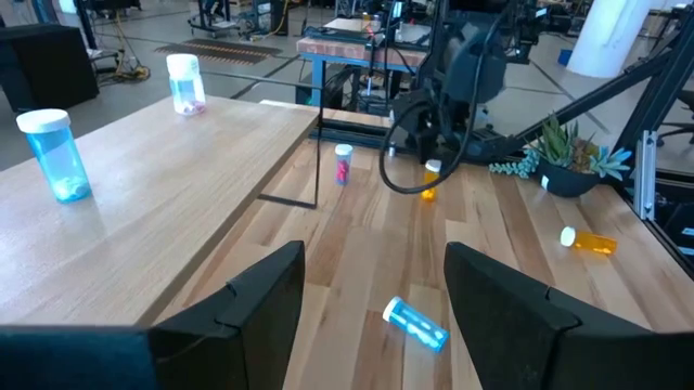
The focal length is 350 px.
The axial distance from the jaws to the light blue bottle @ 401,314 is 0.194 m.
The left/right gap between the gripper fingers and the light blue bottle @ 401,314 measures 0.042 m right.
Relative to the jaws and in their own frame, the white cap @ 41,120 is 0.209 m left, 0.026 m up and 0.130 m forward.
To line the gripper up with the light blue bottle @ 401,314 in its own frame, it must move 0.175 m down.
